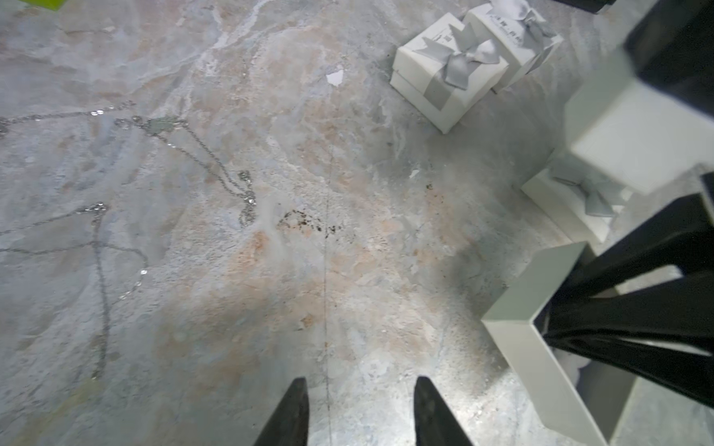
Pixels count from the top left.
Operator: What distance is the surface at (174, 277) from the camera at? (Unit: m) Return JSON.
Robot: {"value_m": 0.175}
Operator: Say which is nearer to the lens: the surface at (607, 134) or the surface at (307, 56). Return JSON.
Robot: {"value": "surface at (607, 134)"}
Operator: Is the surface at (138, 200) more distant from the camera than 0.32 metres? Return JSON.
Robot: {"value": false}
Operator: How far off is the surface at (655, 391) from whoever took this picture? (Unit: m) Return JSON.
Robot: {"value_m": 0.201}
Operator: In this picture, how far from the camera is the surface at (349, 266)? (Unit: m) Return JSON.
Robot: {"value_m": 0.196}
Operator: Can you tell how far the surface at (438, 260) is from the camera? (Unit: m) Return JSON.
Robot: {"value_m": 0.209}
